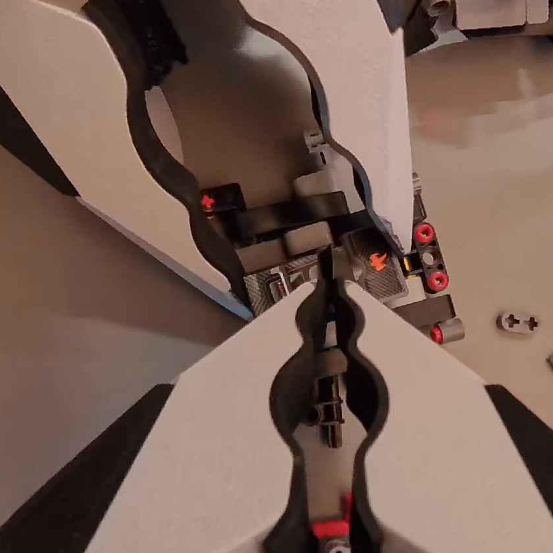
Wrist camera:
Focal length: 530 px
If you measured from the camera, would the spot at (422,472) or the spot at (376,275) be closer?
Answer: spot at (422,472)
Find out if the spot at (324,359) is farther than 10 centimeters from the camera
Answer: Yep.
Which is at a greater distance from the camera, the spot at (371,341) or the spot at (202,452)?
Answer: spot at (371,341)
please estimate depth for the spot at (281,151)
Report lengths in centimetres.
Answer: 18.8
